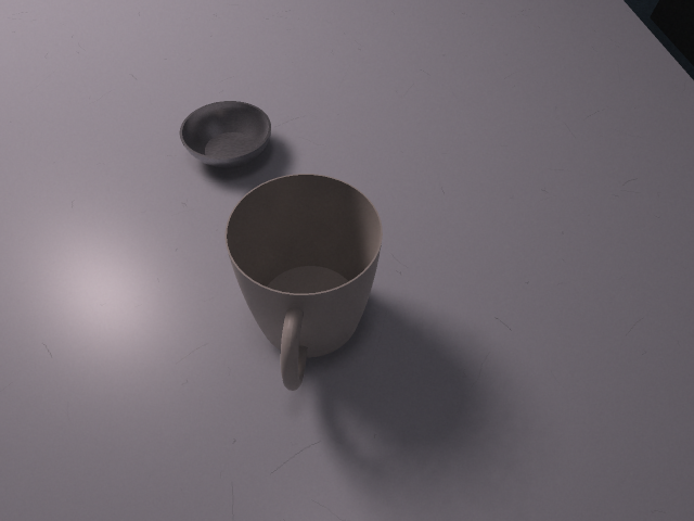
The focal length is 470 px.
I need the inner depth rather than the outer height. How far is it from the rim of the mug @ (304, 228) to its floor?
approximately 4 inches

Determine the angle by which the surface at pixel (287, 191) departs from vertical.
approximately 1 deg

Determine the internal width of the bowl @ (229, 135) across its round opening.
approximately 3 inches

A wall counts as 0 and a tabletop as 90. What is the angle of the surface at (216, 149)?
approximately 90 deg

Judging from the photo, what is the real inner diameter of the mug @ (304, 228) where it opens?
approximately 4 inches

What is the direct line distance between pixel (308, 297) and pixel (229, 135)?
approximately 11 inches

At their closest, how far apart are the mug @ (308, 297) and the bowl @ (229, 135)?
approximately 4 inches

